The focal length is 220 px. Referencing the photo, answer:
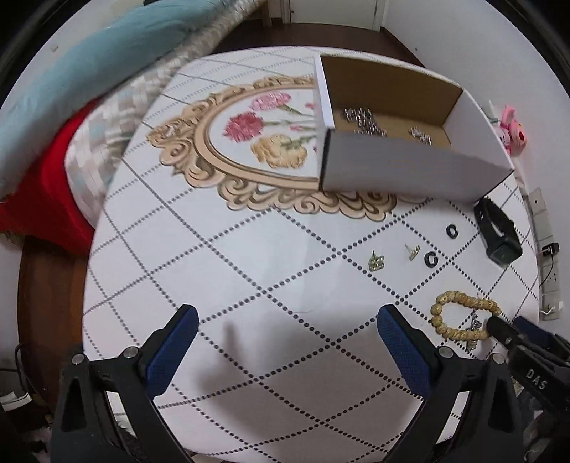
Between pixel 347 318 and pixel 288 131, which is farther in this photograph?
pixel 288 131

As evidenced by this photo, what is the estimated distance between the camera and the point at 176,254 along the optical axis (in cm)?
16.7

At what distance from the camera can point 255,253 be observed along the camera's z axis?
0.541 ft

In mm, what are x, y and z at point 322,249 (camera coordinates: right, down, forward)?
(27, 5, 164)

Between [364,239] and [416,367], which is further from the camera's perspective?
[364,239]

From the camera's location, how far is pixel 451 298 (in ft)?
0.465

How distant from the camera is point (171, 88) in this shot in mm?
251

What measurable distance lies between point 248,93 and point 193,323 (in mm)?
263

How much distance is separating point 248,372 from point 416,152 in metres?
0.194

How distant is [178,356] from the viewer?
80 mm

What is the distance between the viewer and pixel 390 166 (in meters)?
0.138

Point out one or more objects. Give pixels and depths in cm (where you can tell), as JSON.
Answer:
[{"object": "black wristband", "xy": [497, 232]}, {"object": "tan bead bracelet", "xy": [463, 316]}, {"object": "white cardboard box", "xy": [409, 167], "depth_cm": 13.4}, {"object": "round table", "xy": [249, 267], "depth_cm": 16.2}, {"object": "floral emblem", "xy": [255, 131], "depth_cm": 20.3}]

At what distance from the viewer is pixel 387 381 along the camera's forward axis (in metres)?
0.130

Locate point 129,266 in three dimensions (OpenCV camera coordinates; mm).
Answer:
(-147, 23, 165)

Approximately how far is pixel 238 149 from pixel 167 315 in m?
0.165

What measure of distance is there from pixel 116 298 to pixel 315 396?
19.4cm

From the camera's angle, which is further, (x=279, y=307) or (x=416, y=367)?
(x=279, y=307)

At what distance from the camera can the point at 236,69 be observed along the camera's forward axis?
0.253 meters
